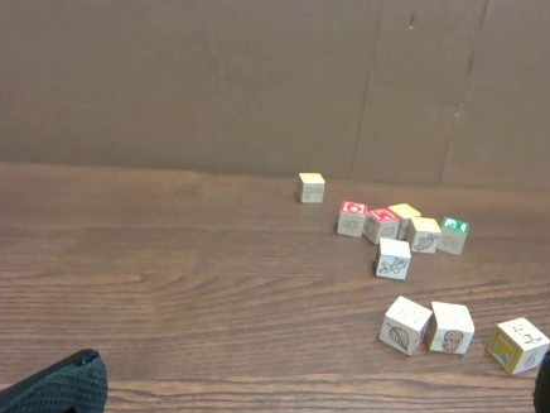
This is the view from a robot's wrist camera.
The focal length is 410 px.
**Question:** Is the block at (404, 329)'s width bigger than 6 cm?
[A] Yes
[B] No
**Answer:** B

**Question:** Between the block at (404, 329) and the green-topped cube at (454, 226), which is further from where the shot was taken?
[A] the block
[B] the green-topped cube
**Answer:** B

